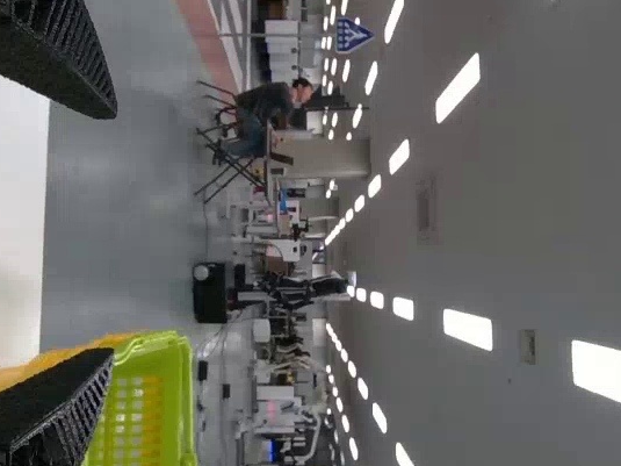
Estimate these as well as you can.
(1) Is it more than 2.3 m from the camera to the spot at pixel [479, 427]?
Solution: Yes
(2) Need the closer of the spot at pixel [190, 279] and the spot at pixel [568, 399] to the camera.
Solution: The spot at pixel [568, 399]
(3) Tell me how far into the scene the spot at pixel [442, 194] sits, measured from the camera. I need it in m.
Solution: 5.16 m
(4) How far is the spot at pixel [173, 264] from where the picture was taken? I need it in m.
Solution: 3.74 m
(5) I'm trying to figure out if the spot at pixel [264, 108] or the spot at pixel [547, 38] is closer to the camera. Which?
Solution: The spot at pixel [547, 38]
(6) The spot at pixel [190, 279] from the spot at pixel [173, 264], distance? I need it in m.
Solution: 0.60 m
